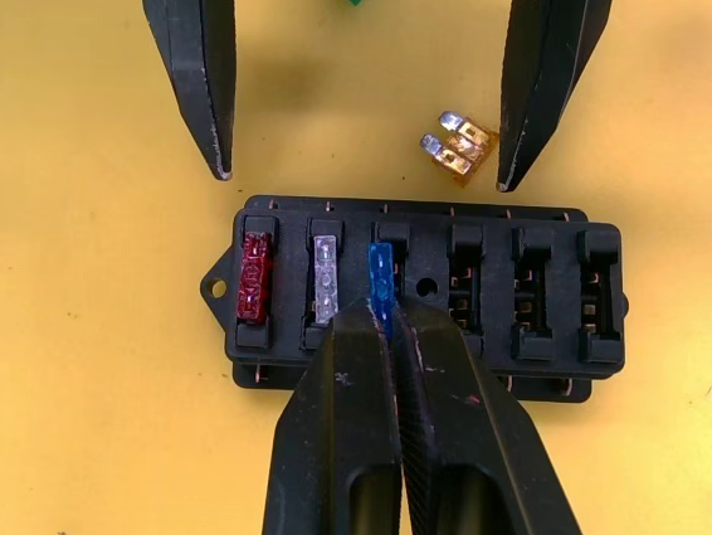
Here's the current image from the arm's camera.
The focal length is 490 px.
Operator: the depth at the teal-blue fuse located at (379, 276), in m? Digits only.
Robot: 0.102
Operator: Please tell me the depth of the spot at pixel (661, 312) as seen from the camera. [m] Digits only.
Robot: 0.136
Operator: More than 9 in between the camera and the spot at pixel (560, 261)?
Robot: no
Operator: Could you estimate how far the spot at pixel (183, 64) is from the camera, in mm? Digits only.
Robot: 103
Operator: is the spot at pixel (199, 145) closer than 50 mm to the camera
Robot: no
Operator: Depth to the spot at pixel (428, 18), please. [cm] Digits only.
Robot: 15.0
